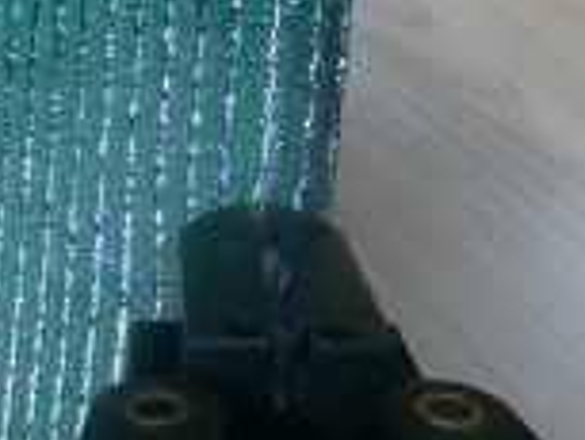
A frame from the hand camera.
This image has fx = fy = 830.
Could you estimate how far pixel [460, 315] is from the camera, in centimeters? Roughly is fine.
About 26 centimetres.
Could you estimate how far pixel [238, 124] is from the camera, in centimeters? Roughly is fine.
About 12 centimetres.
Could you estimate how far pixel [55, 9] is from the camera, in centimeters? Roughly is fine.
About 15 centimetres.
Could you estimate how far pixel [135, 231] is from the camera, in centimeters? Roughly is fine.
About 13 centimetres.
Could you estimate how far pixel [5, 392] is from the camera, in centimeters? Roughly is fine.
About 15 centimetres.
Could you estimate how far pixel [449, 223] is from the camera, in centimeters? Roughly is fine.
About 26 centimetres.
